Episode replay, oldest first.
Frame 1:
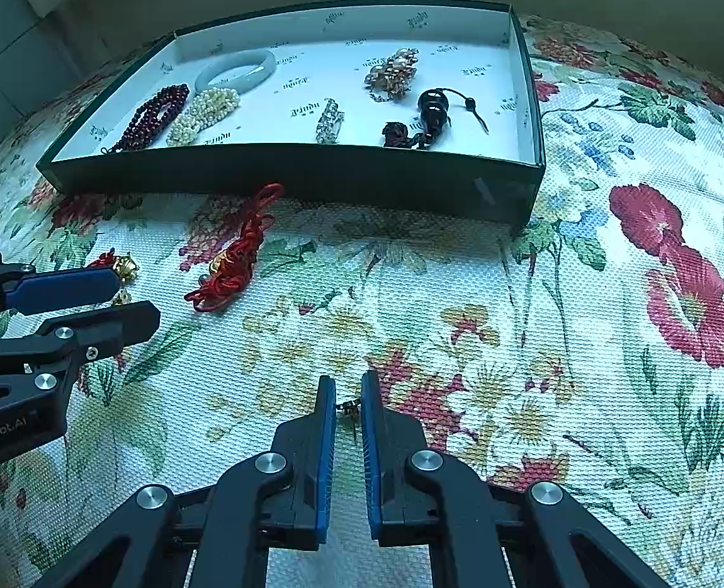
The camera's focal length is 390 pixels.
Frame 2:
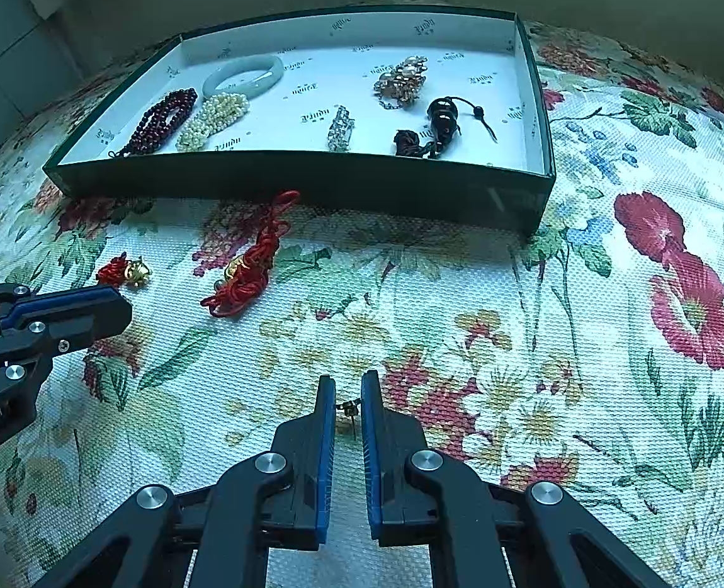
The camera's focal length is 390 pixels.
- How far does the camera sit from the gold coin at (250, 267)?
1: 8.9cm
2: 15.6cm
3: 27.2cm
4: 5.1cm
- 2
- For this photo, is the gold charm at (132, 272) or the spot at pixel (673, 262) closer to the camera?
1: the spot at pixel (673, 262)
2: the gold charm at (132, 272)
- 1
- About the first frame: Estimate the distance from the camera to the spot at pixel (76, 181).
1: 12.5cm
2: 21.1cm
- 2
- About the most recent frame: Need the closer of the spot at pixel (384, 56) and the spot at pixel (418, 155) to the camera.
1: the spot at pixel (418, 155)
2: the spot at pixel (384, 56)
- 1
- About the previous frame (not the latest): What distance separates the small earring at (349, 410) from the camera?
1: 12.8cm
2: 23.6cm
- 1
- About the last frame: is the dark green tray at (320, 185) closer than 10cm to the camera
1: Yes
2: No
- 2
